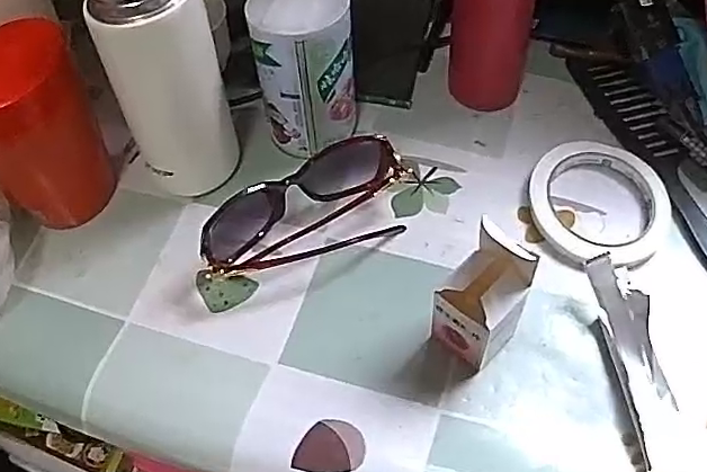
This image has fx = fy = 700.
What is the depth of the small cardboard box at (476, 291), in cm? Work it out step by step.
Actual size ≈ 4.4 cm
Endpoints: (451, 275), (519, 318)
Size in pixels = √((519 − 451)² + (318 − 275)²) = 80 px
Depth = focal length × actual size / size in pixels = 700 × 4.4 / 80 = 38.5 cm
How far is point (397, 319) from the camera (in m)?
0.43
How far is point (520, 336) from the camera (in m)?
0.43
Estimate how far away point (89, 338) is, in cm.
42.8
